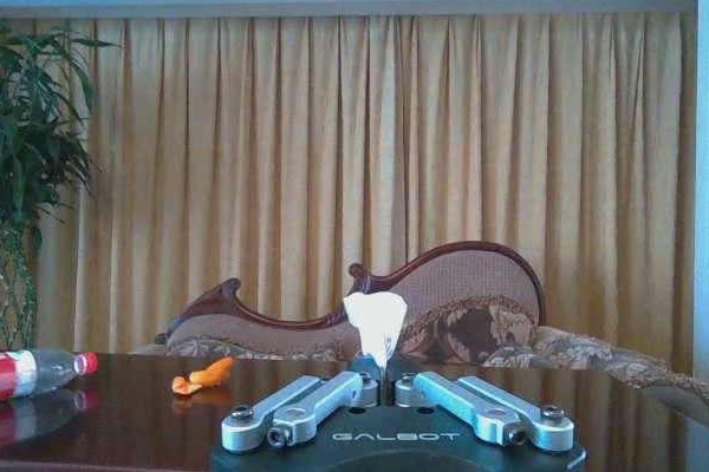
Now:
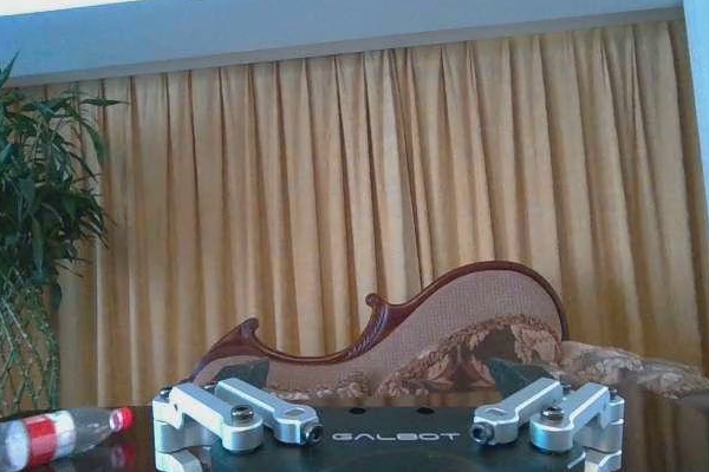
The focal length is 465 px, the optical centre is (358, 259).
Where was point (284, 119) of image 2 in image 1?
[282, 79]
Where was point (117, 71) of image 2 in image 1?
[111, 11]
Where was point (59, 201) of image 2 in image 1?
[43, 142]
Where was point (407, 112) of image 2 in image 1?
[407, 83]
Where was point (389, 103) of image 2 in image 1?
[390, 72]
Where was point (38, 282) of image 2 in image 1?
[17, 224]
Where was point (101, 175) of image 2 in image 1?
[88, 119]
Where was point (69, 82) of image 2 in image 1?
[59, 18]
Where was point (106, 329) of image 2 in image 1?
[87, 278]
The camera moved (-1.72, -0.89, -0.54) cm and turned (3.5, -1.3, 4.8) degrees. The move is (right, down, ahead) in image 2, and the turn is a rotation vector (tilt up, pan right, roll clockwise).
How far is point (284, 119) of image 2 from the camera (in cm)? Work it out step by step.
In image 1: (282, 79)
Lens distortion: small
Without the rotation = (282, 79) rotated by (-3.5, 1.3, -4.8) degrees = (281, 118)
Shift in x = 281 - 284 = -3 px, too small to triangulate
Depth by eye ~ 266.4 cm
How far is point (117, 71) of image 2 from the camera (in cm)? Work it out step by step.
In image 1: (111, 11)
Lens distortion: small
Without the rotation = (111, 11) rotated by (-3.5, 1.3, -4.8) degrees = (113, 69)
Shift in x = 113 - 117 = -4 px, too small to triangulate
Depth by eye ~ 266.0 cm
